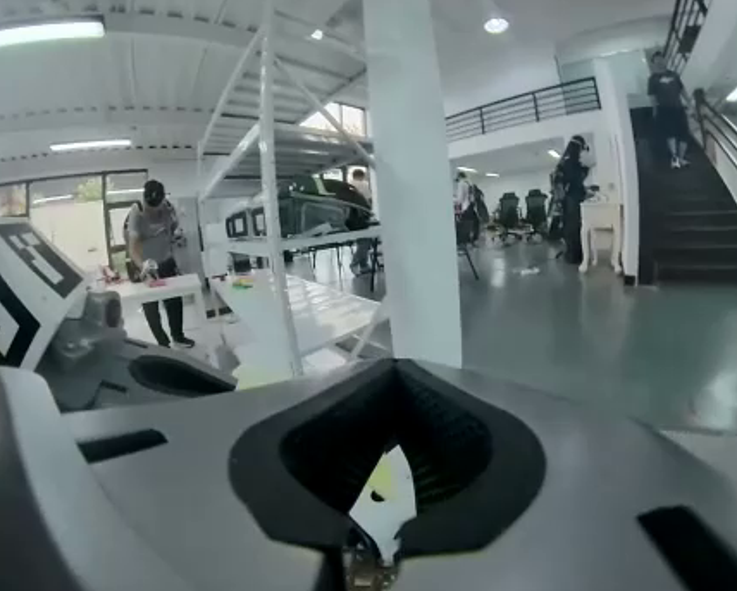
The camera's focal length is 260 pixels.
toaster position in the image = Not in this picture
